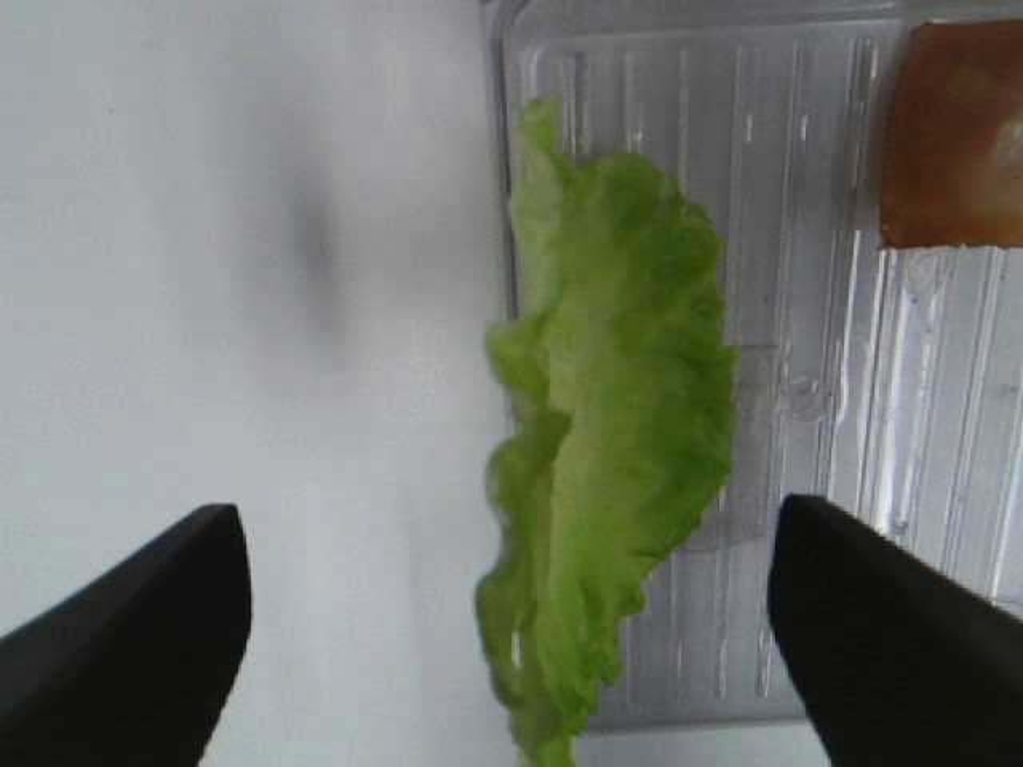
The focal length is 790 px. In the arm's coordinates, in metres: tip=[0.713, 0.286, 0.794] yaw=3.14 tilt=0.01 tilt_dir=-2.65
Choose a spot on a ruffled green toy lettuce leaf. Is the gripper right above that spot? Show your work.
Ruffled green toy lettuce leaf: pixel (616, 464)
Spot straight below the gripper: (502, 391)
Gap right in the image ≈ 0.024 m
Gap up in the image ≈ -0.009 m
Image right, in the arm's axes = (cos(yaw), sin(yaw)) = (cos(3.14), sin(3.14)) = (-1.000, 0.002)
Image up, in the arm's axes = (-sin(yaw), cos(yaw)) = (-0.002, -1.000)
Move = gap right × image right + gap up × image up = 0.024 × (-1.000, 0.002) + (-0.009) × (-0.002, -1.000) = (-0.024, 0.009) m
Target = tip + move = (0.713, 0.286) + (-0.024, 0.009) = (0.689, 0.295) m
Distance to move = √((-0.024)² + 0.009²) = 0.026 m
Lined up (within 0.02 m)? 0.026 ≥ 0.02, so no
